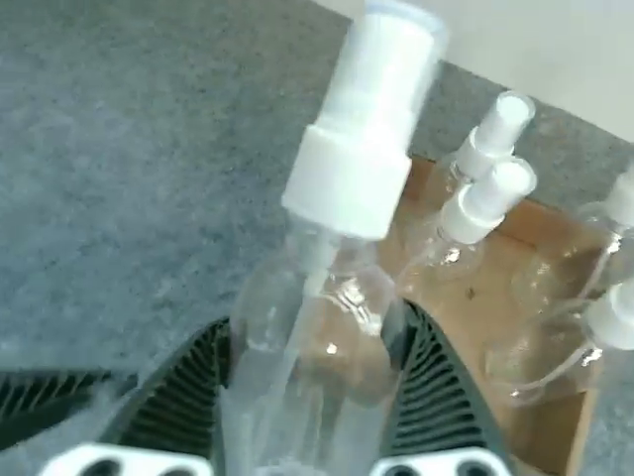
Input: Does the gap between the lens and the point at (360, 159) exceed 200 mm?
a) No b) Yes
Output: a
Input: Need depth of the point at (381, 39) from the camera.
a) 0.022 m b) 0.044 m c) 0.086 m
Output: c
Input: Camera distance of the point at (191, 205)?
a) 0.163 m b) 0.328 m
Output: b
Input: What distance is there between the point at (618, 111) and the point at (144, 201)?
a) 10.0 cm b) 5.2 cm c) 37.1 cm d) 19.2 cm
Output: c
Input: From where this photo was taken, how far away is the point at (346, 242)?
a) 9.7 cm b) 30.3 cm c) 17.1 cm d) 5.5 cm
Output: a
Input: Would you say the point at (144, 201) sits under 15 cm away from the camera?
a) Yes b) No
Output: b
